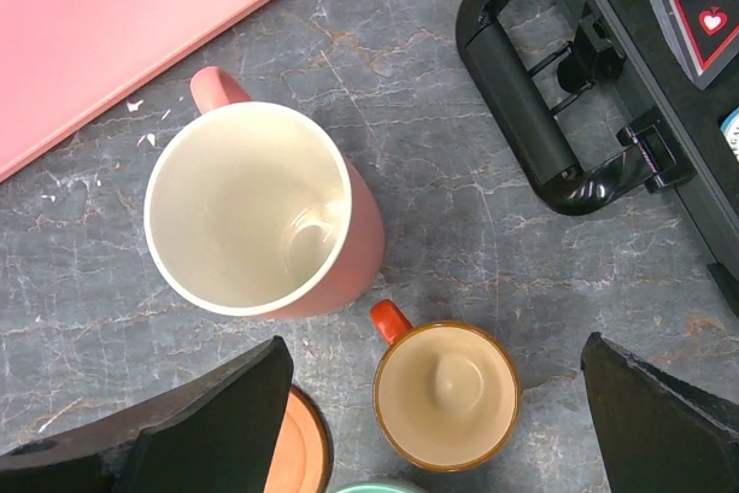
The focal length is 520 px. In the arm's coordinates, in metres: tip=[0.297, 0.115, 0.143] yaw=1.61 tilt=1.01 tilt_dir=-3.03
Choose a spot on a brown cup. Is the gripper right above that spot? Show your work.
Brown cup: at (445, 388)
Going straight down, the gripper lands at: (462, 351)
Gap right in the image: about -0.011 m
Gap up in the image: about -0.020 m
Image right, in the arm's axes = (cos(yaw), sin(yaw)) = (cos(1.61), sin(1.61)) = (-0.039, 0.999)
Image up, in the arm's axes = (-sin(yaw), cos(yaw)) = (-0.999, -0.039)
Move = gap right * image right + gap up * image up = -0.011 * (-0.039, 0.999) + (-0.020) * (-0.999, -0.039) = (0.020, -0.010) m
Target = tip + move = (0.297, 0.115) + (0.020, -0.010) = (0.317, 0.105) m
Length of the move = sqrt(0.020^2 + (-0.010)^2) = 0.022 m
Lined up (within 0.02 m)? 0.022 >= 0.02, so no
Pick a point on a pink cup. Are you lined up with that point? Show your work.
Pink cup: at (264, 223)
Going straight down, the gripper lands at: (462, 351)
Gap right in the image: about -0.101 m
Gap up in the image: about 0.066 m
Image right, in the arm's axes = (cos(yaw), sin(yaw)) = (cos(1.61), sin(1.61)) = (-0.039, 0.999)
Image up, in the arm's axes = (-sin(yaw), cos(yaw)) = (-0.999, -0.039)
Move = gap right * image right + gap up * image up = -0.101 * (-0.039, 0.999) + 0.066 * (-0.999, -0.039) = (-0.062, -0.103) m
Target = tip + move = (0.297, 0.115) + (-0.062, -0.103) = (0.235, 0.012) m
Length of the move = sqrt((-0.062)^2 + (-0.103)^2) = 0.120 m
Lined up (within 0.02 m)? 0.120 >= 0.02, so no
